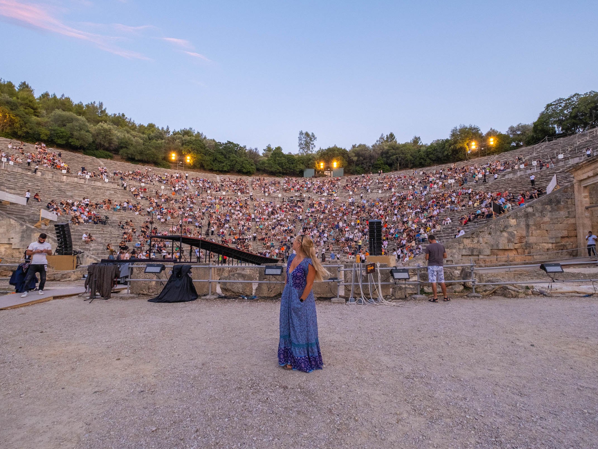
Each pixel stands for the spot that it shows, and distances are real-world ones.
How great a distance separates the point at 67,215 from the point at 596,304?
2483cm

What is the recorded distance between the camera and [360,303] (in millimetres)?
6868

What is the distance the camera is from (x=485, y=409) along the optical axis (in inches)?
97.7

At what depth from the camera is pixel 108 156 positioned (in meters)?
41.6

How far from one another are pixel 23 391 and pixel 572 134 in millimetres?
44633

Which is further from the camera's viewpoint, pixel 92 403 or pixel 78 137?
pixel 78 137

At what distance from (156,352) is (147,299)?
13.1 ft

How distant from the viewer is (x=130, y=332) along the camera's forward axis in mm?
4539

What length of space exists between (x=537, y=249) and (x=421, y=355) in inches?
536

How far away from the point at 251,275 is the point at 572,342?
5755mm

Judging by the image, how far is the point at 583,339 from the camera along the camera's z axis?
4.25 meters

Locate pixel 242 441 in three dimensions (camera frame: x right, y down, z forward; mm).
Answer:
(-372, 1420, 2032)

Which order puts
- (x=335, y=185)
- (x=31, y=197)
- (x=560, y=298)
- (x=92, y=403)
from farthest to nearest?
(x=335, y=185)
(x=31, y=197)
(x=560, y=298)
(x=92, y=403)

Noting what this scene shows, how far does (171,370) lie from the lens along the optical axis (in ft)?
10.4

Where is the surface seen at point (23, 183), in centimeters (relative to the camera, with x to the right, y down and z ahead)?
(-1921, -289, 2119)

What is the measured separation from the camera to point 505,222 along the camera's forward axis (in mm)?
13932

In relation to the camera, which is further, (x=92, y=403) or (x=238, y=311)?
(x=238, y=311)

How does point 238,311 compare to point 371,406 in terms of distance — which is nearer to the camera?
point 371,406

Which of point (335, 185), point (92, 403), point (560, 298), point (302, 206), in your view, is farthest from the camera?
point (335, 185)

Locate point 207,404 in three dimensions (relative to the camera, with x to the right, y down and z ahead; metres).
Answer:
(-0.74, 1.45, 2.49)

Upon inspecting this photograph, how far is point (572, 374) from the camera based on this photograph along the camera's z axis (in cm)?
315

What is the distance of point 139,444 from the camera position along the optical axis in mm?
1979

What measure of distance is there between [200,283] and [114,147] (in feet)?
149
